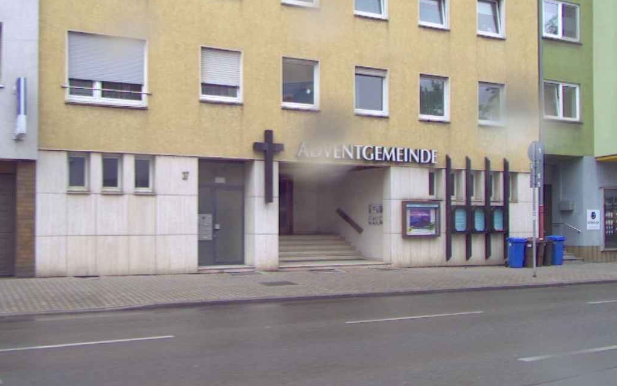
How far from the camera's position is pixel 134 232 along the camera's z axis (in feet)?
48.5

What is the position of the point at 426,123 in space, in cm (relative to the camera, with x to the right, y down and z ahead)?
(368, -214, 2000)

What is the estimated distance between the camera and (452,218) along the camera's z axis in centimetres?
2042

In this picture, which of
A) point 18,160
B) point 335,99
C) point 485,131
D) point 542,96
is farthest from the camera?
point 542,96

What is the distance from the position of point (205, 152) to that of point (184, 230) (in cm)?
227

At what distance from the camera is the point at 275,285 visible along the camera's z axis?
13164 millimetres

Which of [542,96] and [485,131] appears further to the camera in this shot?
[542,96]

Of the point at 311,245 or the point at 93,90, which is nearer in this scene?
the point at 93,90

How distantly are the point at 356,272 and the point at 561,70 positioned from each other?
41.1 ft

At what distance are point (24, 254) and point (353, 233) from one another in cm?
1120

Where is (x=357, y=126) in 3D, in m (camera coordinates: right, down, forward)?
(1.43, -1.93, 18.54)

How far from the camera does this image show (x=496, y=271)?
17754 mm

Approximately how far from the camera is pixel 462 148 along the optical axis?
20791mm

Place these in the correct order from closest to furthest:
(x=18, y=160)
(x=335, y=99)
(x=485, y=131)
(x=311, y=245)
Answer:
(x=18, y=160) < (x=335, y=99) < (x=311, y=245) < (x=485, y=131)

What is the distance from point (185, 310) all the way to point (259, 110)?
5.69 metres

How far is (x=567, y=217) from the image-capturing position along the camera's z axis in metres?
24.2

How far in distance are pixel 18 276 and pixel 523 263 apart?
15.2m

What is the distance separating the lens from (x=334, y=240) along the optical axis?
20952 millimetres

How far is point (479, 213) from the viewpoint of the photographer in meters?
21.0

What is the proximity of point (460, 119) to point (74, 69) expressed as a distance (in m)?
12.6

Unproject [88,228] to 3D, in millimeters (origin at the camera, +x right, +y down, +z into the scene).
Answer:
(-5479, 852, 14177)

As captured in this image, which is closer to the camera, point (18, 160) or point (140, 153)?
point (18, 160)

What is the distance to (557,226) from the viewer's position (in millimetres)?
24417
